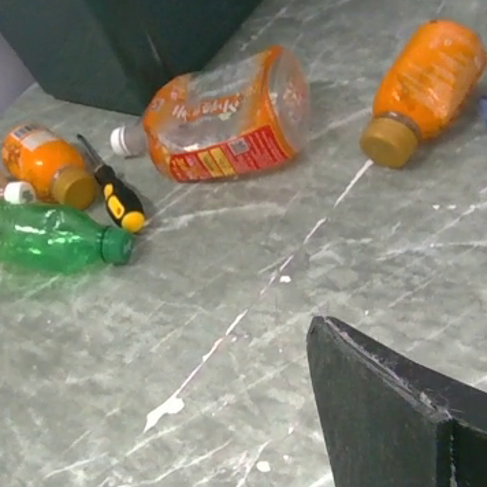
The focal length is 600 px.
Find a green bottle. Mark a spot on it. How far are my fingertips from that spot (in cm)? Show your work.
Where the fingertips would meet: pixel (136, 329), depth ≈ 14.9 cm
Green bottle: pixel (45, 237), depth ≈ 52.5 cm
Forward = object depth - fingertip depth = 52.5 - 14.9 = 37.6 cm
Right of the fingertips ≈ -9.5 cm
Down from the fingertips ≈ -3.4 cm
Distance = √(forward² + right² + down²) = √(37.6² + (-9.5)² + (-3.4)²) = 38.9 cm
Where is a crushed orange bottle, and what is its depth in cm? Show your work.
Location: (432, 75)
Edge pixels: (376, 163), (466, 27)
Apparent size = √((466 - 376)² + (163 - 27)²) = 163 px
Actual size ≈ 12.3 cm
Depth = focal length × actual size / apparent size = 600 × 12.3 / 163 = 45.3 cm
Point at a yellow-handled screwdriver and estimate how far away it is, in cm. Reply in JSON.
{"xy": [122, 203], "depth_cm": 53.6}
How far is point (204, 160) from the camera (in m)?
0.516
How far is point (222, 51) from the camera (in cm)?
67.4
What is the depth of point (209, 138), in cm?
51.0
